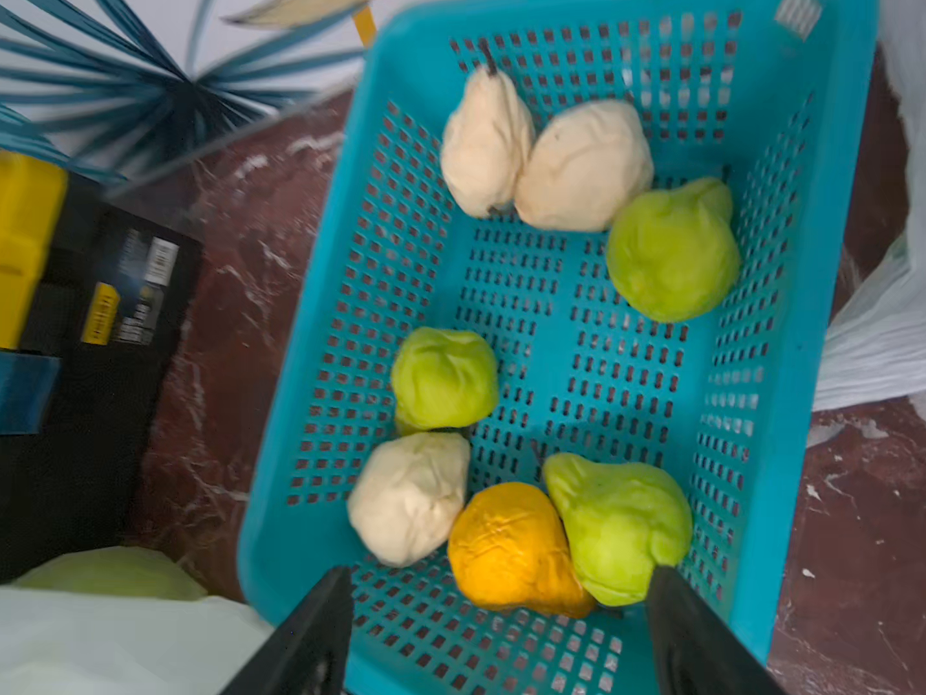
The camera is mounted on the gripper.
**Question:** what's the in-plane offset to the teal basket located at (734, 48) from the tool tip's line
Report lengths in mm.
**Answer:** right 117, up 113

**Question:** In gripper-forward terms, how far away is the teal basket located at (734, 48) from the tips, in mm? Leave out the unit.
**Answer:** 196

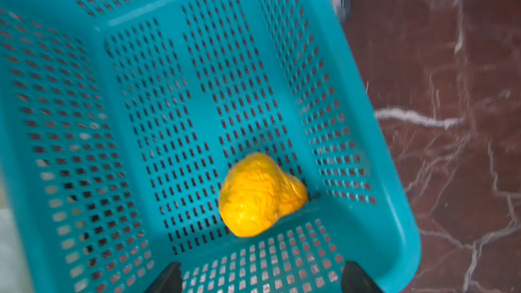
**Question:** what's the in-plane offset to the teal basket located at (157, 58) from the tool tip's line
Report lengths in mm.
**Answer:** left 124, up 48

**Question:** In gripper-forward terms, how far away is the teal basket located at (157, 58) from the tips, in mm? Leave out the unit.
**Answer:** 222

